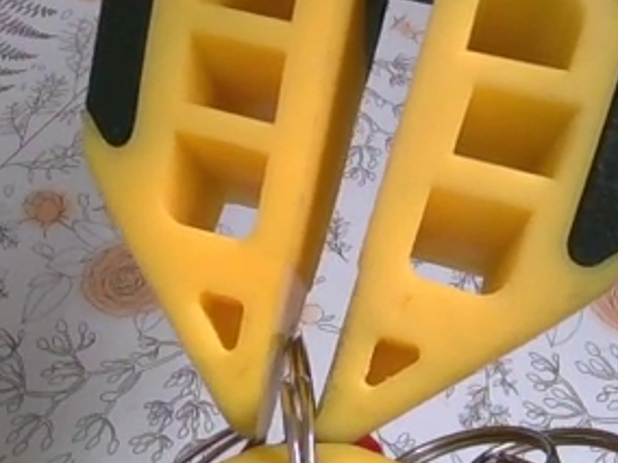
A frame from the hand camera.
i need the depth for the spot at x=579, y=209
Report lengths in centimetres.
8.6 centimetres
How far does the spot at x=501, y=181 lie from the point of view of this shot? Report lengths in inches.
3.4 inches
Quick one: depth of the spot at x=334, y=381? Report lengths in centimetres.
9.2 centimetres
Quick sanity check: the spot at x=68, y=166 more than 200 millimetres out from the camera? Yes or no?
yes
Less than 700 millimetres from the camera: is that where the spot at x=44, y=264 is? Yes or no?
yes
